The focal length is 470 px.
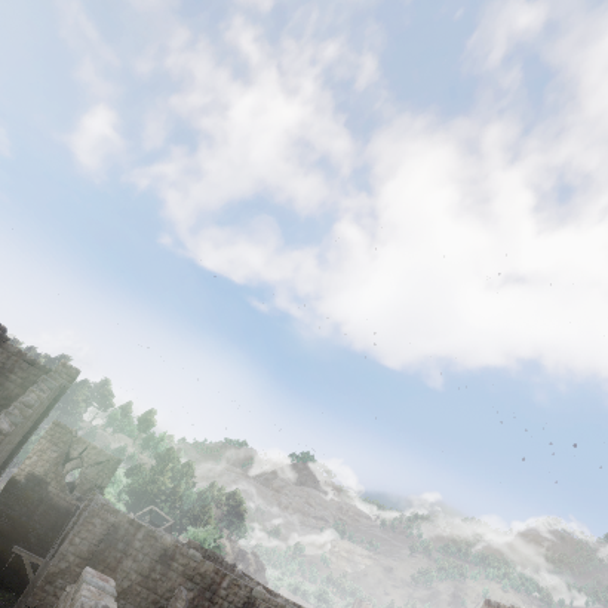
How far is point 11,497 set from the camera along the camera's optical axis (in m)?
30.8

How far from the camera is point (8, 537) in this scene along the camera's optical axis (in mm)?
29899

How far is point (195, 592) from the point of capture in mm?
21812

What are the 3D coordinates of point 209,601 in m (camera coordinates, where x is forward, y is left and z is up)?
(21.97, 4.73, -14.93)

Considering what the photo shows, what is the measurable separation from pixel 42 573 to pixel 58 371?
13.8 m

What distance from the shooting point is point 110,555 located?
20813mm

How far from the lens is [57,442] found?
33.1 metres

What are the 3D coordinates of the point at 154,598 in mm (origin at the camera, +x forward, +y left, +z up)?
(20942, 7163, -14179)

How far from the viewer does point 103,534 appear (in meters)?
20.7

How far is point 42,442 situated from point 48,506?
4543 mm

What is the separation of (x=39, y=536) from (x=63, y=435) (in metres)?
7.04

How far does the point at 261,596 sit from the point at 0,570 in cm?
1955

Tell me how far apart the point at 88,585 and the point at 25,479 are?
92.3 ft

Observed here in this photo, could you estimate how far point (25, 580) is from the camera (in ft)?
96.9

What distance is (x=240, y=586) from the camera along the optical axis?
2271 cm

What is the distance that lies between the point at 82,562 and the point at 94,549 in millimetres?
713

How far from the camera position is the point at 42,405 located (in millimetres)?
24483

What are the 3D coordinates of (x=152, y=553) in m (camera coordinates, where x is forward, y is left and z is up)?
(21.58, 7.46, -12.30)
